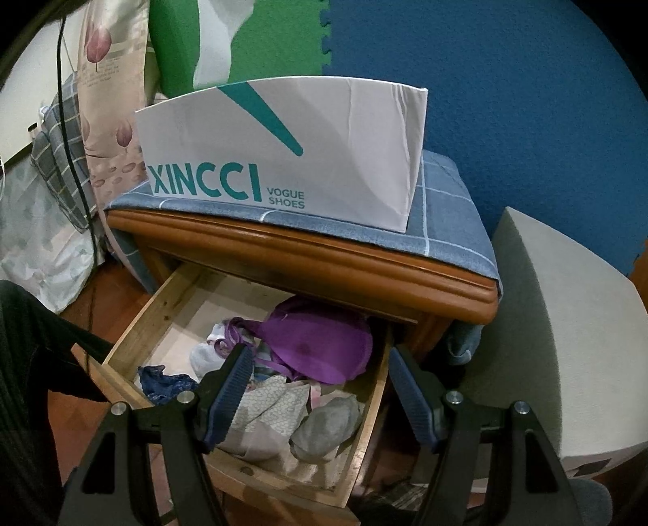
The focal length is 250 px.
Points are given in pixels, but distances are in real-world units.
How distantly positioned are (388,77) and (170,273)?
22.34 inches

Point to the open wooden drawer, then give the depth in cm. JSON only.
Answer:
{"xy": [162, 316], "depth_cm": 35.2}

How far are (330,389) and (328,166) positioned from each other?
269 mm

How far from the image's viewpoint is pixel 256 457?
0.216m

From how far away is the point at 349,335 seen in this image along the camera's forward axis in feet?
0.963

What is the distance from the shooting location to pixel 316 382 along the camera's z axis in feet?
0.926

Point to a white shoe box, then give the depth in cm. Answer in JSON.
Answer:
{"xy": [284, 154], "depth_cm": 17.0}

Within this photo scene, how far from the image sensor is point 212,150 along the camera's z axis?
0.184 meters

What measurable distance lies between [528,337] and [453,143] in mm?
414

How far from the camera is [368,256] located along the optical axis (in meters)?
0.170

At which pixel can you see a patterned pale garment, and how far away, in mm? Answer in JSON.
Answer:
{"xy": [271, 401], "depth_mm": 242}

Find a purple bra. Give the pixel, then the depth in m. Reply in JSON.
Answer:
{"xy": [320, 340], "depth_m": 0.287}

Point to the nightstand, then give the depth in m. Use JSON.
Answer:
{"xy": [324, 263], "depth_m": 0.178}

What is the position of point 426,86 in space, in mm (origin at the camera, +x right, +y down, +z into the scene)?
(212, -386, 354)

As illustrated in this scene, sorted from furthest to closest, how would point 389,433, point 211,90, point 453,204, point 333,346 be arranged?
point 389,433
point 333,346
point 453,204
point 211,90

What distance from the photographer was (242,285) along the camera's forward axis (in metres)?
0.447

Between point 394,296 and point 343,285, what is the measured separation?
3.7 centimetres

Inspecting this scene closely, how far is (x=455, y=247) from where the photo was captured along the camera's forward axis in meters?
0.170

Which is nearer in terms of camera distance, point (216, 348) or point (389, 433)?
point (216, 348)

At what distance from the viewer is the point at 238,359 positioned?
9.8cm

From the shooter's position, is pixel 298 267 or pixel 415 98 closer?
pixel 415 98

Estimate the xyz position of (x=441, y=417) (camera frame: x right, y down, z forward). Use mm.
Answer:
(40, 46, 66)

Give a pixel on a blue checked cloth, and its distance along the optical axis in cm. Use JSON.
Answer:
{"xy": [446, 219], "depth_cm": 21.0}
